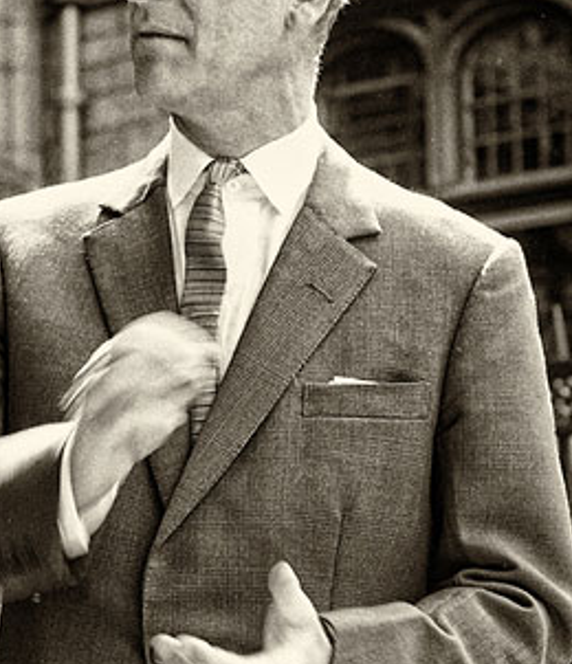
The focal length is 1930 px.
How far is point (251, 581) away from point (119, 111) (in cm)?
669

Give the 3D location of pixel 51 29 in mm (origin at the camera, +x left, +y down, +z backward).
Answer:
(1025, -1322, -8434)

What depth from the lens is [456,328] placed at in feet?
5.59

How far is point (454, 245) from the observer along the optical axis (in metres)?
1.74

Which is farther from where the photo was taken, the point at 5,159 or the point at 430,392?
the point at 5,159

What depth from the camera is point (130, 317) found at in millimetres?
1681

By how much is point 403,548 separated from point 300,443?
128 millimetres

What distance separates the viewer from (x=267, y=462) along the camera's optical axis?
164 centimetres

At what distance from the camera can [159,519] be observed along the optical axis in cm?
164

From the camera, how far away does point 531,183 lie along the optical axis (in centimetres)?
769

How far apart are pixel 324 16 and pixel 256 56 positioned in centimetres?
9

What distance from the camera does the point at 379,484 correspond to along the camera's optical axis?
1.64m

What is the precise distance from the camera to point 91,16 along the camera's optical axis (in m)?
8.33

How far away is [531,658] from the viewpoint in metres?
1.61

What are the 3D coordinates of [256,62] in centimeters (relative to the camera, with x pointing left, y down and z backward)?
(3, -24, -172)

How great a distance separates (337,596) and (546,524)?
0.62 feet

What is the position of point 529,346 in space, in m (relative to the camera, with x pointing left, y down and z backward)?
(-0.22, 0.01, -1.72)

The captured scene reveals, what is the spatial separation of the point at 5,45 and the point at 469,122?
2.13 meters

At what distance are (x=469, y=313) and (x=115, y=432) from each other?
1.25ft

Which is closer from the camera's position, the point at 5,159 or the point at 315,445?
the point at 315,445

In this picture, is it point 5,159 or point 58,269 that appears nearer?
point 58,269
